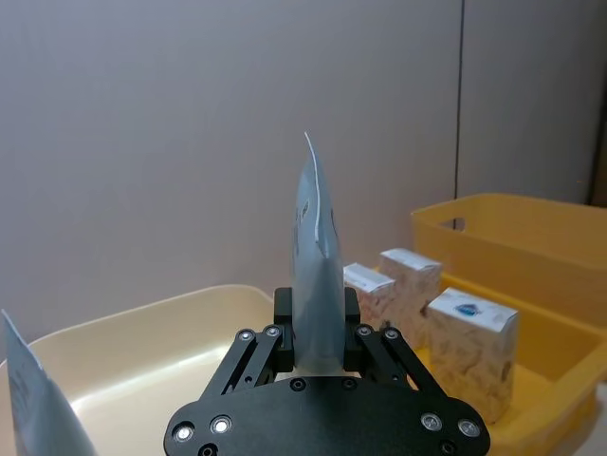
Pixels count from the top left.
Prompt: depth of pixel <44, 323>
Roughly is fine.
Response: 359 millimetres.

Prompt: Could you tell me how far apart pixel <99, 292> and pixel <487, 389> really are? Roughly is fine.
Response: 371 millimetres.

Prompt: Straight-line distance, pixel <583, 69> to pixel <567, 351>? Roughly is fine.
Response: 646 millimetres.

Prompt: what's the real distance pixel <279, 351> to pixel <437, 176>
Roughly is fine.
Response: 505 millimetres.

Prompt: Estimate the extra distance from the camera to pixel <583, 69> compared with pixel <99, 292>. Roughly is fine.
Response: 341 millimetres.

Prompt: What's the camera's distance to pixel <437, 176>? Roughly is fine.
Response: 586 millimetres.

Prompt: What's the depth to pixel <279, 351>? Roughly is fine.
Response: 154 millimetres.

Prompt: Distance of pixel <567, 351> from the lens? Roughly is fine.
Response: 335 millimetres.

